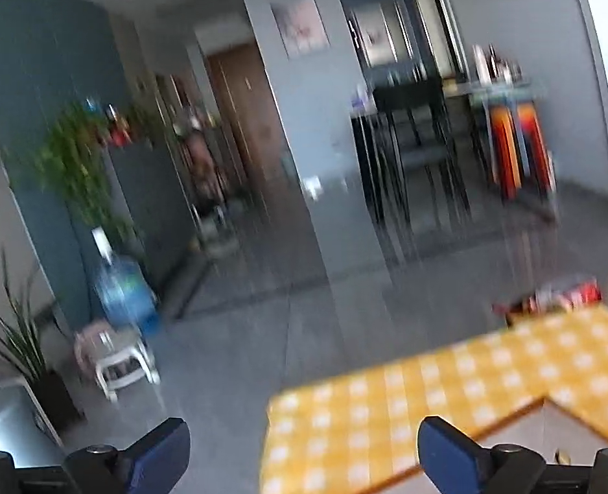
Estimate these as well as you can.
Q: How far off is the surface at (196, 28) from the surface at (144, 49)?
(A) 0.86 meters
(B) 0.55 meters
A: A
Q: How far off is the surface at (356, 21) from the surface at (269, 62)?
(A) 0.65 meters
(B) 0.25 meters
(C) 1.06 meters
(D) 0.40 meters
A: C
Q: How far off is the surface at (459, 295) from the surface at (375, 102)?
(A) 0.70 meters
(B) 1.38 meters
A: B
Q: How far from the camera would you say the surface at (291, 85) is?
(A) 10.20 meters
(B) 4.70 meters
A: B
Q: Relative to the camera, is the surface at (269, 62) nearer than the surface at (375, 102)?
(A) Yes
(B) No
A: B
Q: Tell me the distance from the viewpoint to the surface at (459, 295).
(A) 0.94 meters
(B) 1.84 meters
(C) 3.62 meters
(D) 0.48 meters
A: B
